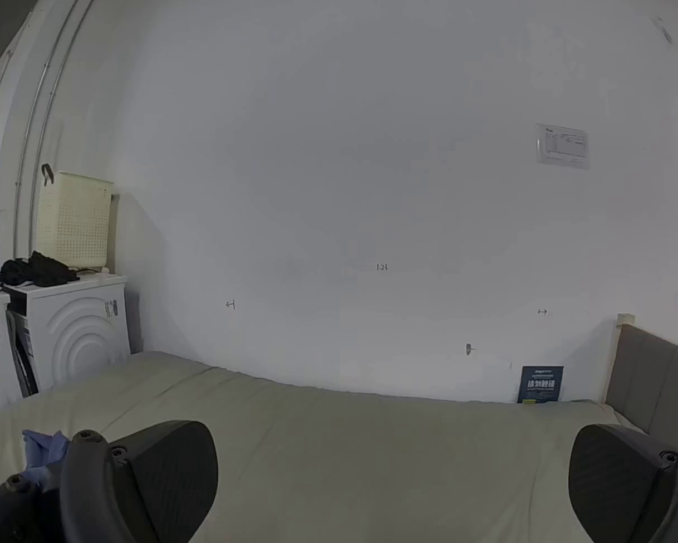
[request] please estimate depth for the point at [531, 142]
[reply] About 95.6 centimeters.
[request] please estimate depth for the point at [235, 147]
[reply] About 127.9 centimeters.
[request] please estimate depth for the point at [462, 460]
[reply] About 66.5 centimeters.
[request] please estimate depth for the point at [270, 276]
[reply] About 126.0 centimeters.
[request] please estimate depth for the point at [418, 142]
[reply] About 107.3 centimeters.
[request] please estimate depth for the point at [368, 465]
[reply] About 67.8 centimeters.
